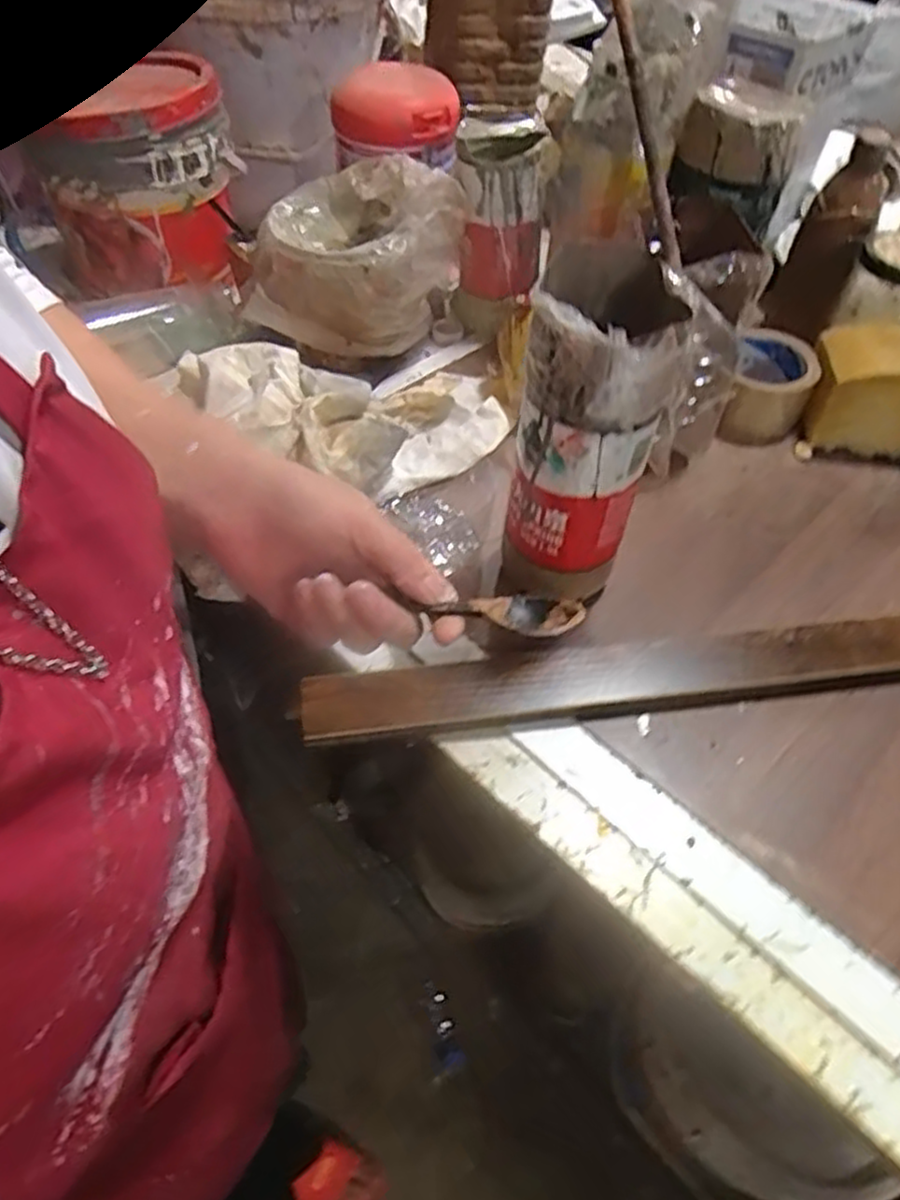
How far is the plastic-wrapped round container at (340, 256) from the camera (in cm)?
70.0
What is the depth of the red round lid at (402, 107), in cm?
74.4
